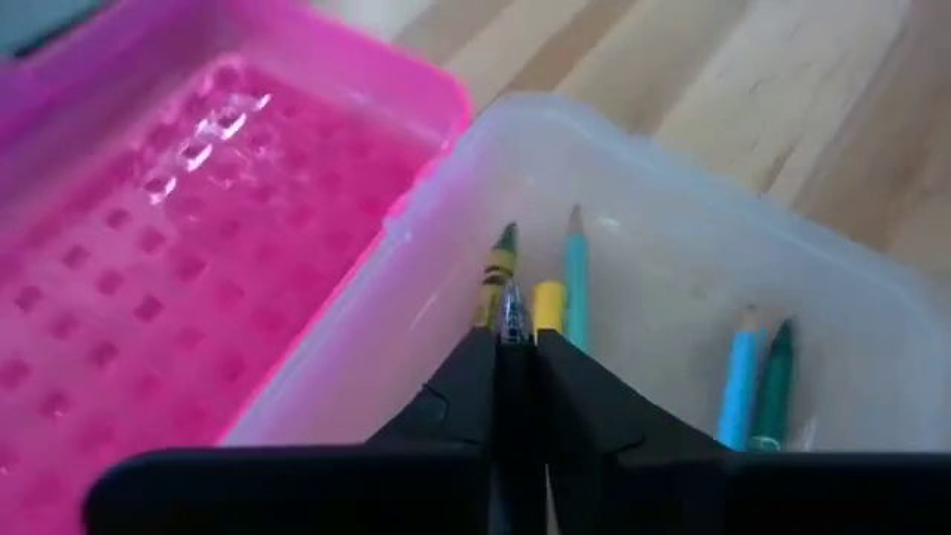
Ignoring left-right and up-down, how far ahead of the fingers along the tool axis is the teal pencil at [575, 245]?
Roughly 56 millimeters.
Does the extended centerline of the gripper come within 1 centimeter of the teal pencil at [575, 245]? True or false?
False.
